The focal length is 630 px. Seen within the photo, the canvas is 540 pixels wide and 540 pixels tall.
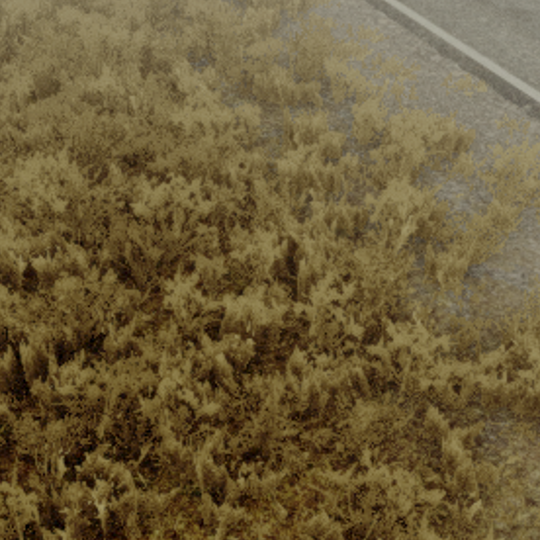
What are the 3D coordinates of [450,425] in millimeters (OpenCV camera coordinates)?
(1206, 1040, 4398)

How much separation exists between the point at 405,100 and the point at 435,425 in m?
4.88

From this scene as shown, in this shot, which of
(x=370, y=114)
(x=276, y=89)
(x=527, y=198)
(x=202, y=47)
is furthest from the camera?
(x=202, y=47)

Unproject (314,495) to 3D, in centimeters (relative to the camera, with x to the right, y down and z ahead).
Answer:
(26, 139, 400)

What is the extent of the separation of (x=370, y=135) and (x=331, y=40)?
7.21ft

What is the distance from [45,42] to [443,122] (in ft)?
15.9

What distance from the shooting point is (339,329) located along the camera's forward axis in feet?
15.2

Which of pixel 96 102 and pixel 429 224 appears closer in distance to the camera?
pixel 429 224

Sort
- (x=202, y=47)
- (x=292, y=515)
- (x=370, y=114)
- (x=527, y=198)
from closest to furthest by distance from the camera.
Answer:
(x=292, y=515) < (x=527, y=198) < (x=370, y=114) < (x=202, y=47)

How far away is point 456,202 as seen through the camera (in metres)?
6.29

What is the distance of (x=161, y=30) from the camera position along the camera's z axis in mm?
9295

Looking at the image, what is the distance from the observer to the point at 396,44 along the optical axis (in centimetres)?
932

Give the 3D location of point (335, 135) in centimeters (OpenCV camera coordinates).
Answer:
(67, -144, 665)

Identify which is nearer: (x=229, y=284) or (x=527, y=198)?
(x=229, y=284)

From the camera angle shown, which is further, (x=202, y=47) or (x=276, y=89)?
(x=202, y=47)

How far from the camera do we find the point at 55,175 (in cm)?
506

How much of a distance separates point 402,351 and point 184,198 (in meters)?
2.22

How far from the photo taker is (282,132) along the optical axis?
23.2 feet

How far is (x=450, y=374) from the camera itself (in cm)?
415

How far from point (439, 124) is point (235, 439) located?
4.49 meters

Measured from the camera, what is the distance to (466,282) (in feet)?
17.7

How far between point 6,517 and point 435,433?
9.00ft

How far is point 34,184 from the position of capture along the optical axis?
4936 millimetres
